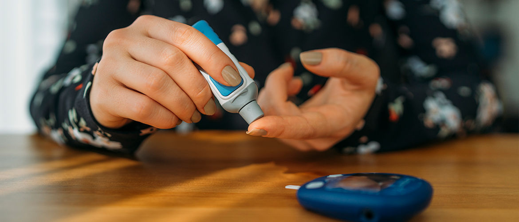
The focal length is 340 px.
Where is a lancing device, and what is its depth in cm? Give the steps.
Position in the image: (236, 93)
Opposite edges: (198, 21), (253, 121)
Span in pixels = √((253 − 198)² + (121 − 21)²) = 114 px
Physical span ≈ 8.5 cm
Depth = focal length × physical span / span in pixels = 340 × 8.5 / 114 = 25.4 cm
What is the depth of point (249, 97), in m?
0.254
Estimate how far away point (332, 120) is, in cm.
31.4
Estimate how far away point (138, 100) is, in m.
0.252
